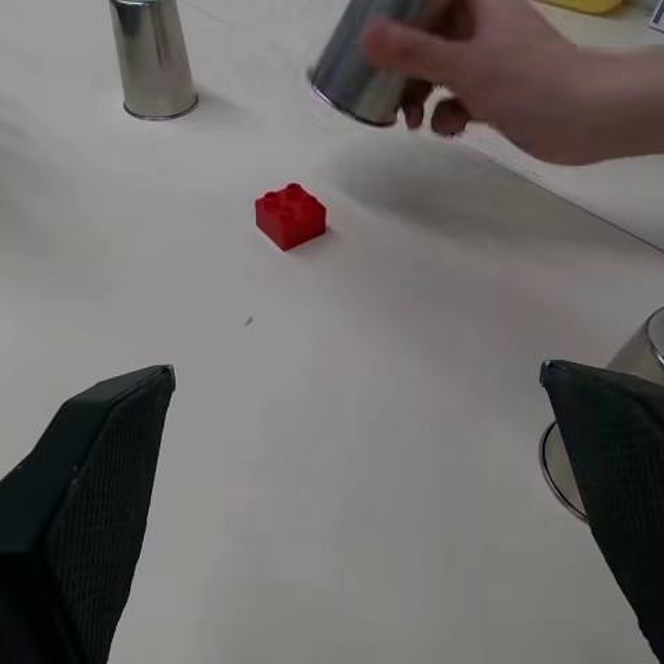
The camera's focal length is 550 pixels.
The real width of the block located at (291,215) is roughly 36 millimetres.
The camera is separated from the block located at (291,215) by 305 millimetres.
